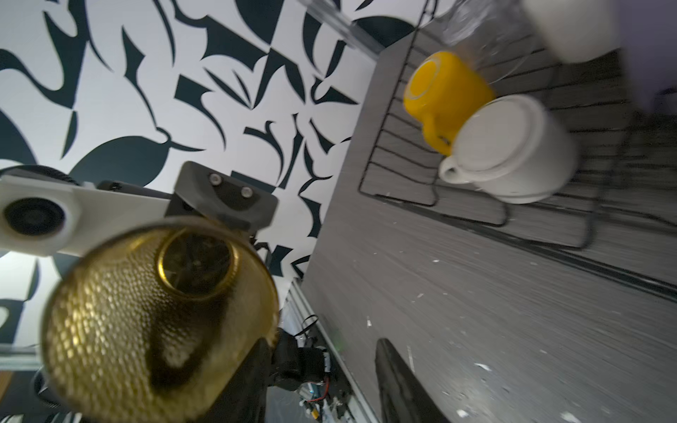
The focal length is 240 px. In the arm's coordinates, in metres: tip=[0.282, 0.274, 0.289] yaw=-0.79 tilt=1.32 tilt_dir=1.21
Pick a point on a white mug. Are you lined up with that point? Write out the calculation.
White mug: pixel (513, 146)
Going straight down, the gripper lands at: (590, 376)
Error right in the image: about 0.058 m (measured parallel to the ground, though from here the point appears left of the landing spot)
Error up in the image: about 0.152 m
Image right, in the arm's axes = (cos(yaw), sin(yaw)) = (cos(-0.79), sin(-0.79)) = (0.704, -0.710)
Image up, in the arm's axes = (-sin(yaw), cos(yaw)) = (0.710, 0.704)
Move = error right * image right + error up * image up = 0.058 * (0.704, -0.710) + 0.152 * (0.710, 0.704) = (0.149, 0.066) m
New position = tip + move = (0.282, 0.274) + (0.149, 0.066) = (0.431, 0.340) m
Distance to move = sqrt(0.149^2 + 0.066^2) = 0.163 m
Lined up (within 0.02 m)? 0.163 >= 0.02, so no
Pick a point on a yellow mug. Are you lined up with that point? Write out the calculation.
Yellow mug: pixel (443, 95)
Going straight down, the gripper lands at: (590, 376)
Error right in the image: about 0.030 m (measured parallel to the ground, though from here the point appears left of the landing spot)
Error up in the image: about 0.263 m
Image right, in the arm's axes = (cos(yaw), sin(yaw)) = (cos(-0.79), sin(-0.79)) = (0.704, -0.710)
Image up, in the arm's axes = (-sin(yaw), cos(yaw)) = (0.710, 0.704)
Move = error right * image right + error up * image up = 0.030 * (0.704, -0.710) + 0.263 * (0.710, 0.704) = (0.208, 0.164) m
New position = tip + move = (0.282, 0.274) + (0.208, 0.164) = (0.490, 0.438) m
Distance to move = sqrt(0.208^2 + 0.164^2) = 0.265 m
Lined up (within 0.02 m)? 0.265 >= 0.02, so no
